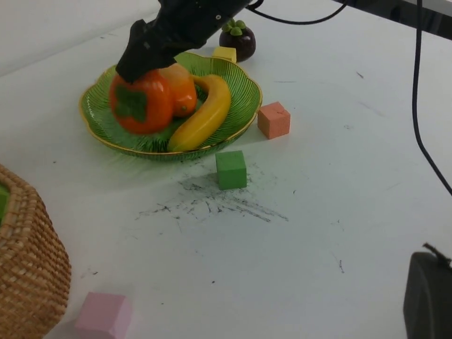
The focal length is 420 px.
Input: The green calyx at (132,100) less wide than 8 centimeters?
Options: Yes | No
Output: Yes
